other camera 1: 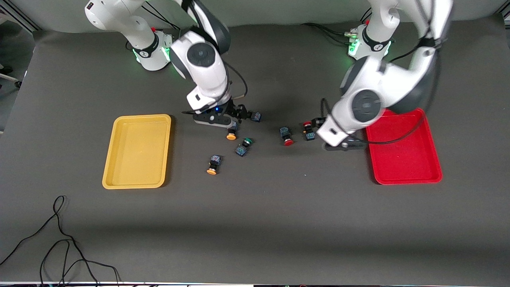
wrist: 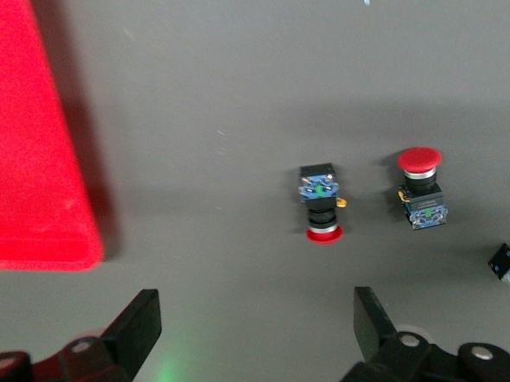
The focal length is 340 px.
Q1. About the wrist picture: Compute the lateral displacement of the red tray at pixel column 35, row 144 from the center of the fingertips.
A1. 24.2 centimetres left

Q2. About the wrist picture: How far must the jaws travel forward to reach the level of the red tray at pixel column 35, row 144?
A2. 18.7 centimetres

